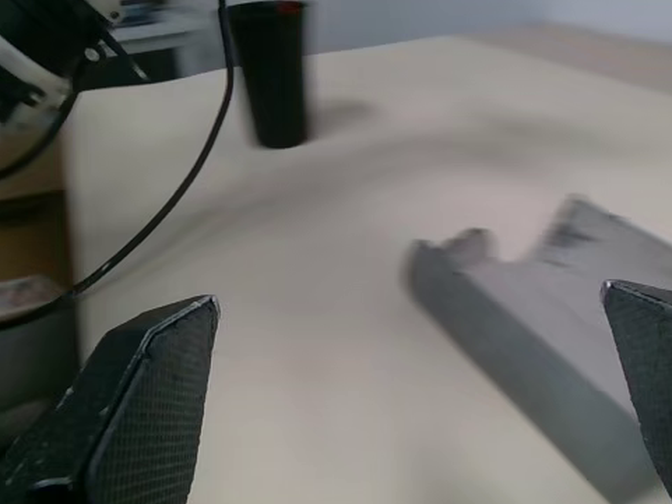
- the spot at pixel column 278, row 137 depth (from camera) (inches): 20
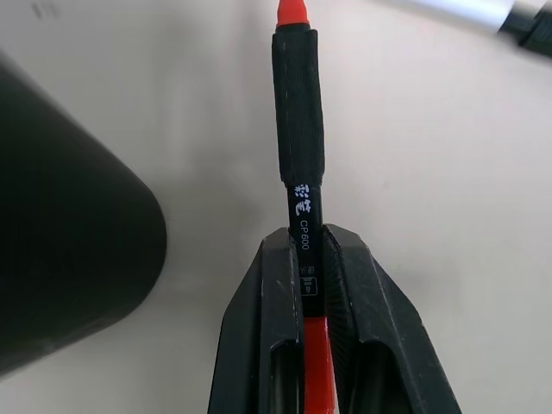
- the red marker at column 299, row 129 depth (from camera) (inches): 4
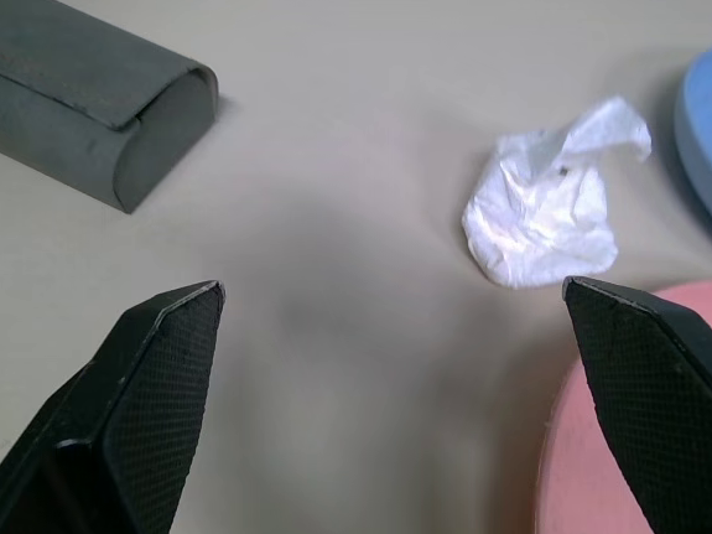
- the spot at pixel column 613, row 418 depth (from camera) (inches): 3
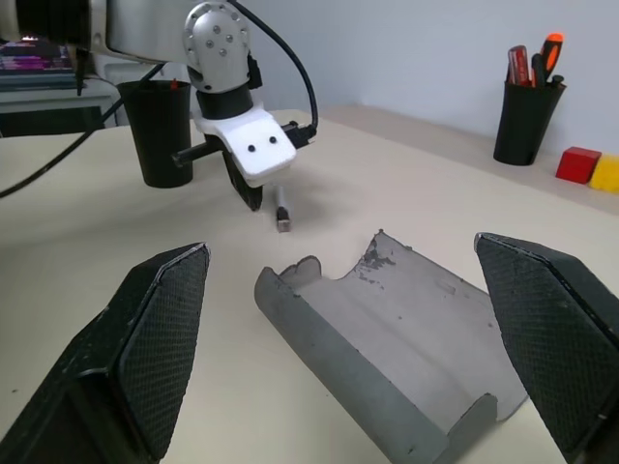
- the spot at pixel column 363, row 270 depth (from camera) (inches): 12
